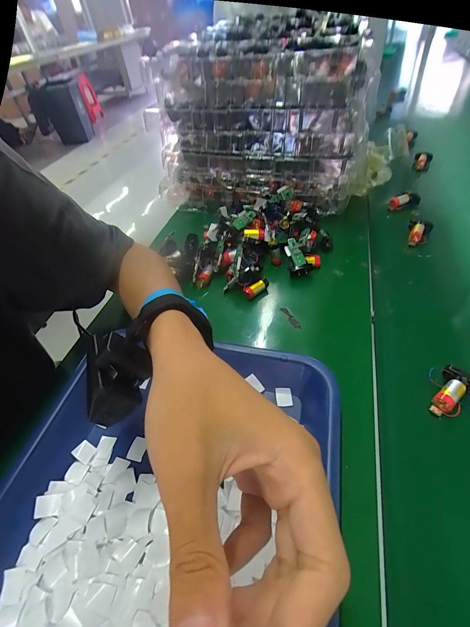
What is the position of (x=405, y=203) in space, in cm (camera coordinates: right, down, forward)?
(30.3, -19.6, 54.1)

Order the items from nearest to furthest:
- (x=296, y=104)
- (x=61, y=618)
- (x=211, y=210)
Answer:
(x=61, y=618)
(x=296, y=104)
(x=211, y=210)

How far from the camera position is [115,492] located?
0.251 metres

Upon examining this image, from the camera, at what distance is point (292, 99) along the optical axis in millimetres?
397

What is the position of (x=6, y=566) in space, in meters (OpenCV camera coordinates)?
(-0.165, 0.183, 0.220)

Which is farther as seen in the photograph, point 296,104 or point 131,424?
point 296,104

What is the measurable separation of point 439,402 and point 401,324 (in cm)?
11.9

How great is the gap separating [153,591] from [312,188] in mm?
519

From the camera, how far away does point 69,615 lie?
7.90 inches

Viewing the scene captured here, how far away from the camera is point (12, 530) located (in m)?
0.230

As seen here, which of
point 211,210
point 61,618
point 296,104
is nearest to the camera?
point 61,618

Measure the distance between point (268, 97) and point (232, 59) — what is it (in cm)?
7.3

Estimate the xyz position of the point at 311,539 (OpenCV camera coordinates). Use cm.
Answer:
(2.8, 8.4, 11.3)

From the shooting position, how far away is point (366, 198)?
0.581 meters

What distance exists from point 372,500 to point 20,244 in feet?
1.562

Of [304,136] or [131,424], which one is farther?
[304,136]

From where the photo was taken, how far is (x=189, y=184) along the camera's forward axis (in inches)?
20.73

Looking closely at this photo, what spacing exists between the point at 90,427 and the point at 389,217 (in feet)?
1.862

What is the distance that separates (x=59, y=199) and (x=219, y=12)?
50.88 inches

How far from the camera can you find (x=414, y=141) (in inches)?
28.85

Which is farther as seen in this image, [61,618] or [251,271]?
[251,271]

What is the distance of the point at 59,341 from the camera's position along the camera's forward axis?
0.366 metres

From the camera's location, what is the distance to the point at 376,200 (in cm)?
59.5
